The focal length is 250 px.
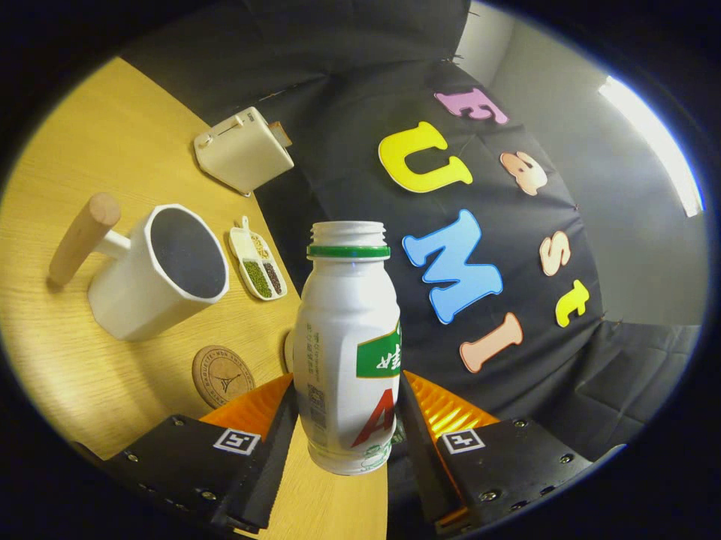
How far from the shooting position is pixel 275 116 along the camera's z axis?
718 millimetres

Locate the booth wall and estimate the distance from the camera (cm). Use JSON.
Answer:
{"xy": [347, 119], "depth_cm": 72.1}

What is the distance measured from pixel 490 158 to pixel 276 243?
0.831m

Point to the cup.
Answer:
[161,272]

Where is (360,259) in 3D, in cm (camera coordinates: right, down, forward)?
(0.0, -0.5, 9.6)

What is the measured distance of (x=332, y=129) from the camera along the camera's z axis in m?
0.722

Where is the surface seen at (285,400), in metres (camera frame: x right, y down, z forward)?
(-0.036, 0.072, 0.100)

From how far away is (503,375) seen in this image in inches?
28.98

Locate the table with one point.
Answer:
(92, 149)

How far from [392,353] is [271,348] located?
29.8cm

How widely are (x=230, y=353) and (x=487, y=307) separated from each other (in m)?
0.754

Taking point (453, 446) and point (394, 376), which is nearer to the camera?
point (453, 446)

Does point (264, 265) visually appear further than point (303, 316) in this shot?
Yes

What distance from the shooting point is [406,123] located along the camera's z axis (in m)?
0.723

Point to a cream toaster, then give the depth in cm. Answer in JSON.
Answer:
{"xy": [242, 149], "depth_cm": 38.8}

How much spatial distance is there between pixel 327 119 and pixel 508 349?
114.6 cm

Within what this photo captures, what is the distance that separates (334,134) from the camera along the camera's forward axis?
28.44 inches

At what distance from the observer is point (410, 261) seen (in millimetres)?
729

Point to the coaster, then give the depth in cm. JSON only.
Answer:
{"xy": [224, 374], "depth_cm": 20.7}

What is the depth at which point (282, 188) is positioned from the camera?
2.374 feet

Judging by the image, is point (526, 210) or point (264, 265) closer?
point (264, 265)

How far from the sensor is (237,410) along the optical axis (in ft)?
0.272

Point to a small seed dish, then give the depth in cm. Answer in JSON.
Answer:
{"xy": [256, 270], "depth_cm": 42.4}
